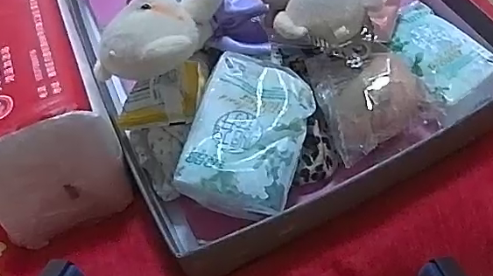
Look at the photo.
Q1. If the photo were cut vertically halfway between the lilac bow at x=242, y=20 and the red tissue pack at x=25, y=54, would the red tissue pack at x=25, y=54 be on the right or left piece?
A1. left

Q2. Suppose the picture is drawn on a screen starting at its bottom row. Which shows up first, the lilac bow at x=242, y=20 or the green-white tissue packet at x=244, y=141?
A2. the green-white tissue packet

Q3. If a spotlight sweeping sideways lit the green-white tissue packet at x=244, y=141 first and then the cream plush toy at x=157, y=28, which way was it moving, left or right?
A3. left

Q4. Passing an item from the spot of the green-white tissue packet at x=244, y=141 to the spot of the red tissue pack at x=25, y=54, which image direction does it move: left or right?
A4. left

Q5. Pulling a string tight with the cream plush toy at x=157, y=28 as the anchor and the lilac bow at x=242, y=20 as the far end, which way does it stretch in the image, left or right?
A5. right

